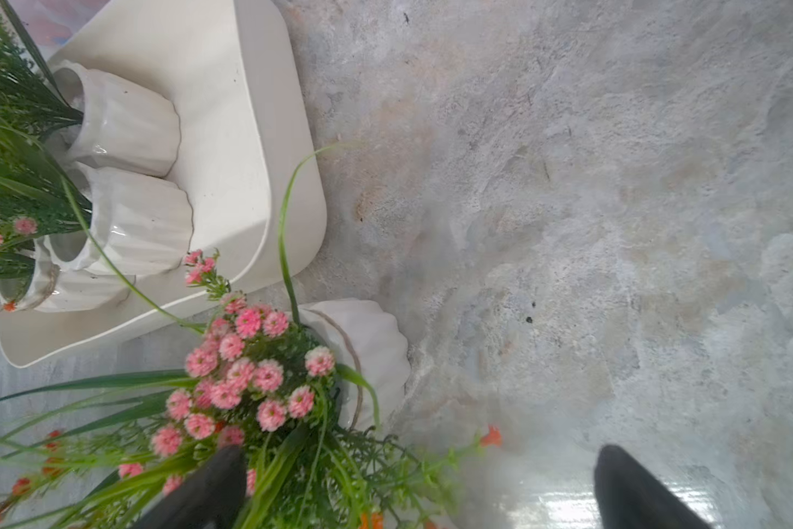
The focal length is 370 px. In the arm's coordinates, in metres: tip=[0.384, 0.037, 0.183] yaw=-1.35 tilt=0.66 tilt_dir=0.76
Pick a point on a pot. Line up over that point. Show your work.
Pot: at (126, 136)
Spot straight below the gripper: (521, 355)
Error right in the image ≈ -0.341 m
Error up in the image ≈ 0.172 m
Image right, in the arm's axes = (cos(yaw), sin(yaw)) = (cos(-1.35), sin(-1.35)) = (0.219, -0.976)
Image up, in the arm's axes = (-sin(yaw), cos(yaw)) = (0.976, 0.219)
Move = error right · image right + error up · image up = -0.341 · (0.219, -0.976) + 0.172 · (0.976, 0.219) = (0.093, 0.370) m
Goal = tip + move = (0.384, 0.037) + (0.093, 0.370) = (0.477, 0.407) m
Distance to move = √(0.093² + 0.370²) = 0.382 m
Lined up to begin with (within 0.02 m)? 0.382 ≥ 0.02, so no
